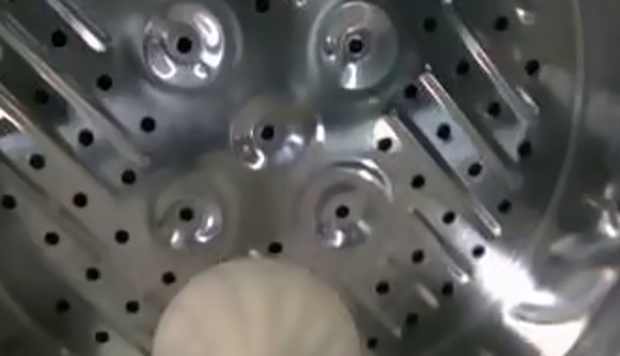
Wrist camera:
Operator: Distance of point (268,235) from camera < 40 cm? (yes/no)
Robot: Yes.
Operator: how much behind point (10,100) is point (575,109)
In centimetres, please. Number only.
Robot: 4.9
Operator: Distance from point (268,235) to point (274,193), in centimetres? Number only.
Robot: 2.0
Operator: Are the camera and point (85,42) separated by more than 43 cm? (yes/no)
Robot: No.
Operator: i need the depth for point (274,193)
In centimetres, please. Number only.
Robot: 27.9
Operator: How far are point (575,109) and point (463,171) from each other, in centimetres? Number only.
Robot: 5.4
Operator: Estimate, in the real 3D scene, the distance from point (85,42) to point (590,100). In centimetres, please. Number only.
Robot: 21.7
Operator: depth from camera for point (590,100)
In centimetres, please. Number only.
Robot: 28.8
